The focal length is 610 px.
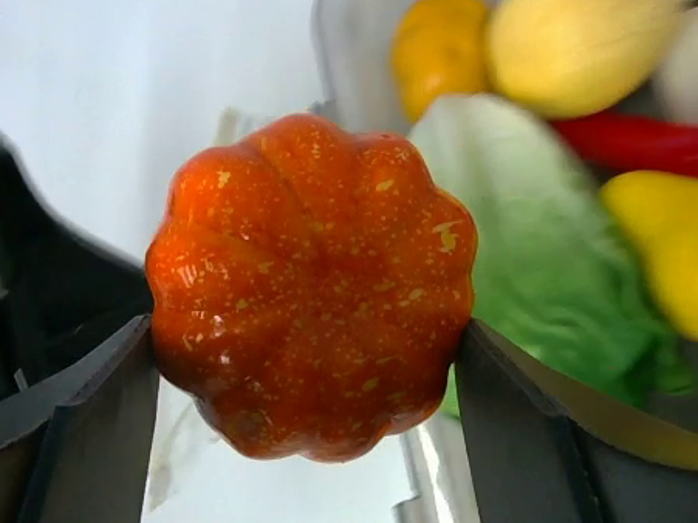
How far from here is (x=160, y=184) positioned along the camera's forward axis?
0.53 metres

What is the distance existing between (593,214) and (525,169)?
0.117ft

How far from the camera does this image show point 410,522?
0.928 feet

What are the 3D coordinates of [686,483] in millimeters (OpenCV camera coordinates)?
(31, 21, 58)

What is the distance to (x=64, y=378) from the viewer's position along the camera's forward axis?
10.1cm

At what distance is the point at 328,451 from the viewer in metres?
0.13

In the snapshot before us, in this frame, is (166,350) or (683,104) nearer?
(166,350)

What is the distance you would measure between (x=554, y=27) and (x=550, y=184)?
0.237 feet

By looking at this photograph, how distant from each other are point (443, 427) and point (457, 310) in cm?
17.7

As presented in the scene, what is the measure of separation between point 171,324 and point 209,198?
0.03 metres

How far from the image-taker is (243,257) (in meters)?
0.12

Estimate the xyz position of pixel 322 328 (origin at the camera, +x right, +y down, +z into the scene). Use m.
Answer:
(-0.006, 0.014, 0.125)

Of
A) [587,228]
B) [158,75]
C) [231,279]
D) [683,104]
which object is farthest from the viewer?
[158,75]

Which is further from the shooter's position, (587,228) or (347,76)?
(347,76)

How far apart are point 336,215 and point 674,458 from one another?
0.07 metres

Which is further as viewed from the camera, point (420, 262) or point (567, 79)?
point (567, 79)

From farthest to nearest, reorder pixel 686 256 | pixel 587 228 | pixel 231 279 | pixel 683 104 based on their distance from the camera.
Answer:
pixel 683 104, pixel 587 228, pixel 686 256, pixel 231 279

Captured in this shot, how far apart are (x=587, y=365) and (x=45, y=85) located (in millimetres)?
629

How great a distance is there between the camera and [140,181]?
545mm

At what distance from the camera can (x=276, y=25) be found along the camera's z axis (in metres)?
0.48

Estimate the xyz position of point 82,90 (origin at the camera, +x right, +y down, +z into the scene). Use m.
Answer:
(-0.275, -0.177, 0.607)

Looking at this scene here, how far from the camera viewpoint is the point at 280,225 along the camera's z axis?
120 mm

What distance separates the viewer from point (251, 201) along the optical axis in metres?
0.12
